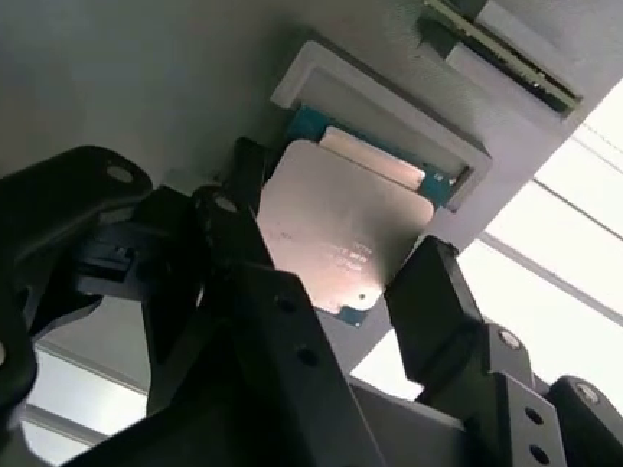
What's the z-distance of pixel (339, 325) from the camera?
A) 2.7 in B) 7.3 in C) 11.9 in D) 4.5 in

B

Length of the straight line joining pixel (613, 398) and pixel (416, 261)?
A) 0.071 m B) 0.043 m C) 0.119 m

C

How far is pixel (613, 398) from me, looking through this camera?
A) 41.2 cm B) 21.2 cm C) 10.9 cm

B

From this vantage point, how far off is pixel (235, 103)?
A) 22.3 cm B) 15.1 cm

B

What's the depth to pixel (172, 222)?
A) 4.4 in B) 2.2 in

A

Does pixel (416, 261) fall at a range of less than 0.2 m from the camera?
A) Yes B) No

A

